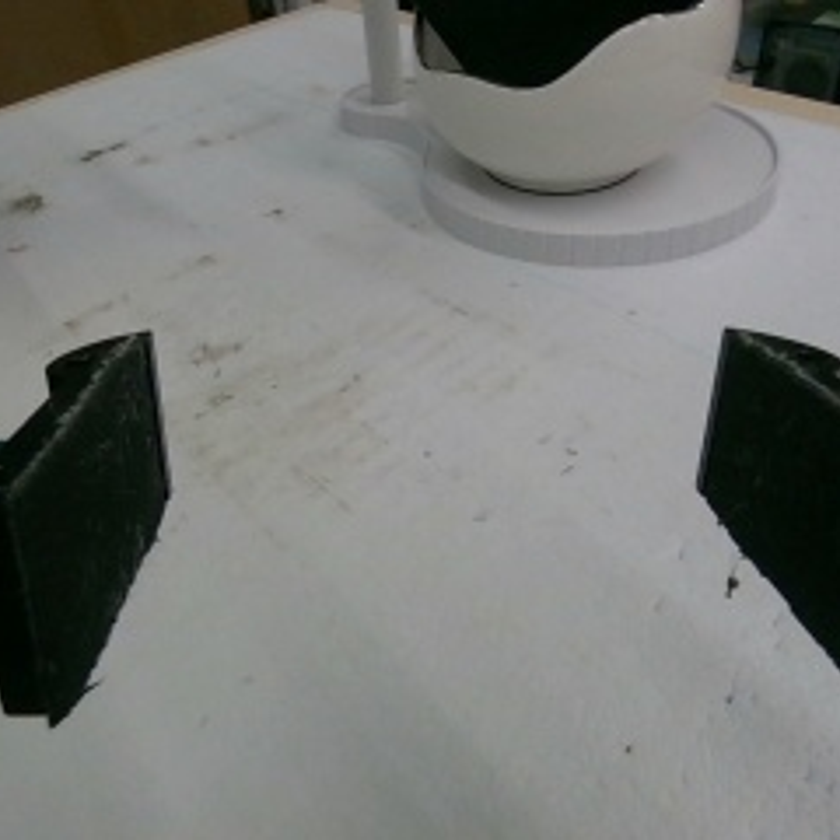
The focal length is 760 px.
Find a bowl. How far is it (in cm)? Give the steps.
Position in the image: (561, 134)
Opposite edges: (424, 120), (719, 88)
Size in the image = √((719 - 424)² + (120 - 88)²) = 297 px
Real size ≈ 12.1 cm
Depth = focal length · real size / size in the image = 760 · 12.1 / 297 = 31.0 cm
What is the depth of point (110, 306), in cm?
33.8
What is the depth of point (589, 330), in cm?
28.3
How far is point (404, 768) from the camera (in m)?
0.172
